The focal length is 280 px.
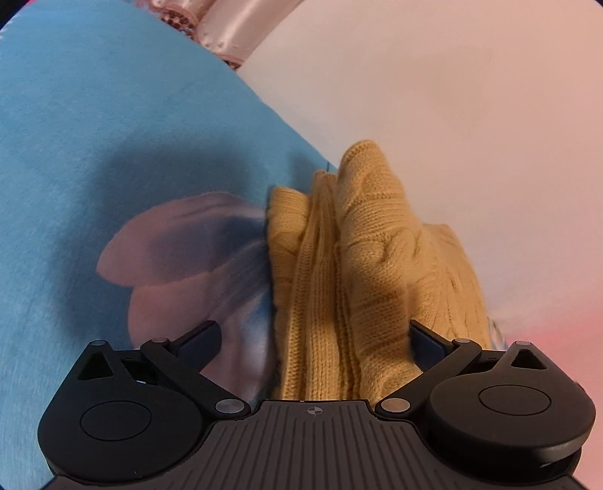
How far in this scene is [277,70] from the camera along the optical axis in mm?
260

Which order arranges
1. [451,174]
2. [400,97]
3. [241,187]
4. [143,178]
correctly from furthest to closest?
1. [451,174]
2. [400,97]
3. [241,187]
4. [143,178]

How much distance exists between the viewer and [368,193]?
5.82 inches

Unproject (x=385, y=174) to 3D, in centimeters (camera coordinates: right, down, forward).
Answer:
(4.2, -4.7, 15.2)

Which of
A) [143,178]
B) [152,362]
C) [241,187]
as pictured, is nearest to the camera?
[152,362]

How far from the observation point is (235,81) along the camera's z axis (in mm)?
232

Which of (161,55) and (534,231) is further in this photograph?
(534,231)

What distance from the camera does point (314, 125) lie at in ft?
1.02

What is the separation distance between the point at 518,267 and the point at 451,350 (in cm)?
55.7

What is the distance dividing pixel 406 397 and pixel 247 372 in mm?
110

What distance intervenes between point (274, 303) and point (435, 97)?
277 mm

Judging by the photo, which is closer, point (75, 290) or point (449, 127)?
point (75, 290)

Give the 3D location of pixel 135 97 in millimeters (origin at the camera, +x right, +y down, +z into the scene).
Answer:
(-123, -112, 144)

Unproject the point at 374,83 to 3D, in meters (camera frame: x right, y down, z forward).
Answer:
(0.069, -0.189, 0.259)

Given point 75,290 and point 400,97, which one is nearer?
point 75,290

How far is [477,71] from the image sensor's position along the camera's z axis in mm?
222

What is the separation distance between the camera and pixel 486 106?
25.4cm

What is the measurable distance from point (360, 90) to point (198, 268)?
0.832 ft

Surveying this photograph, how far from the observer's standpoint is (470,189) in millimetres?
353

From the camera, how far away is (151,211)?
0.457 feet

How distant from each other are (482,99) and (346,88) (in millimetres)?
165

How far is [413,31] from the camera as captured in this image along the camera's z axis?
0.20m

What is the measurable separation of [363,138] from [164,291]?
283 millimetres
